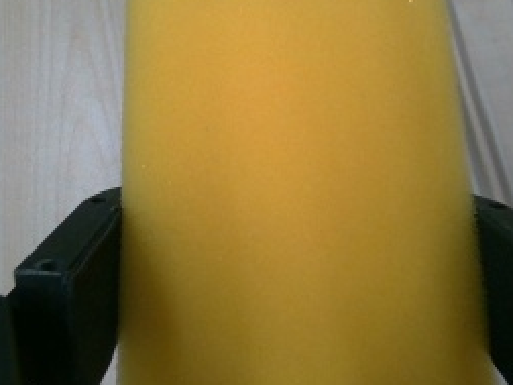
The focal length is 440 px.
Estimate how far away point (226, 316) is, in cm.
7.0
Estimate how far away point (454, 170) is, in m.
0.076
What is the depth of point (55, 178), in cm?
17.9
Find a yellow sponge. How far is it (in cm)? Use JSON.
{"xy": [302, 318], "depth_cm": 7.0}
